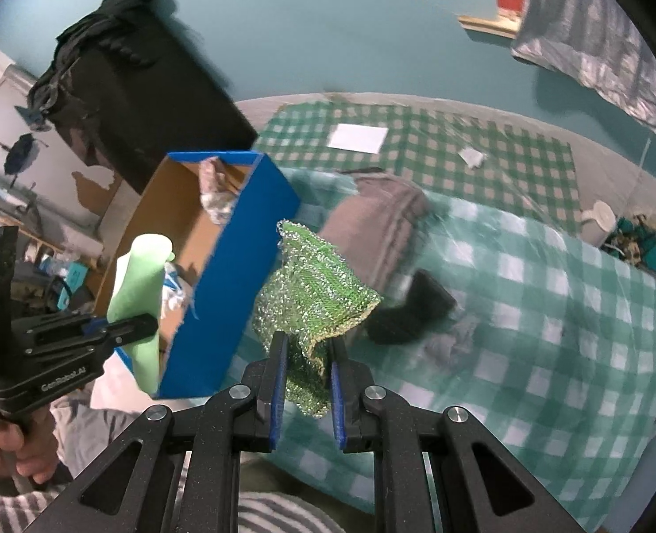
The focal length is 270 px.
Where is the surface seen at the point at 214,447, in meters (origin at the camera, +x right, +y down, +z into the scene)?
(-0.026, 0.043, 0.050)

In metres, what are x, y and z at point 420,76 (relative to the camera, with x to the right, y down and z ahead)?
(0.307, -0.600, 0.679)

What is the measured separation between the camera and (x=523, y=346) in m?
0.235

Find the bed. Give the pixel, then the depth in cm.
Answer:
(540, 295), 24.4 cm

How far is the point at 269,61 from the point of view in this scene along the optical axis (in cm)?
80.7

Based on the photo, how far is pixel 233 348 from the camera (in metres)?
0.333

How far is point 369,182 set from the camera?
0.286 metres

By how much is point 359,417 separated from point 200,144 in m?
1.260

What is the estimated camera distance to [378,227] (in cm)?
27.6

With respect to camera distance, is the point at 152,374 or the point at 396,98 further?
the point at 396,98

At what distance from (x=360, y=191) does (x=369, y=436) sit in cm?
26.6

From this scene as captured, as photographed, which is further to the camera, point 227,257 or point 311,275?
point 227,257

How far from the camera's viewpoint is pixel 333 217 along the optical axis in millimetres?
294

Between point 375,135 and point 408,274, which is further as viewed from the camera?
point 375,135

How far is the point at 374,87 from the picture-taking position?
80.5cm

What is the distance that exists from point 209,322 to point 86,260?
2.043 m

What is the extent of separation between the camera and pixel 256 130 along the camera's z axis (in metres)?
1.282

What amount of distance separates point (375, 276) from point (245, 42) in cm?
100.3
